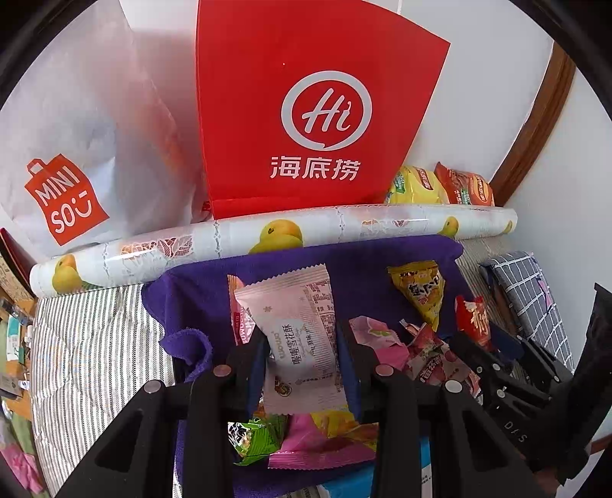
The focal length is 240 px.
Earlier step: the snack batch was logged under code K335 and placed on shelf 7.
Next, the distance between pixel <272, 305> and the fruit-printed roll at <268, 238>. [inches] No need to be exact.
5 inches
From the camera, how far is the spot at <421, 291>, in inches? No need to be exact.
9 inches
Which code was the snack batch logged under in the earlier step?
The snack batch was logged under code K335.
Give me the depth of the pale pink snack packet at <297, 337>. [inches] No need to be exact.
4 inches
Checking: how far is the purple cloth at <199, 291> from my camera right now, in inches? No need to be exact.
8 inches
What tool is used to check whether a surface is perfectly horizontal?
A spirit level
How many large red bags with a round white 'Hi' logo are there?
One
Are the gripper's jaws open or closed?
Open, with a gap between them
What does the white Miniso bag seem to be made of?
It seems to be made of thin, translucent plastic.
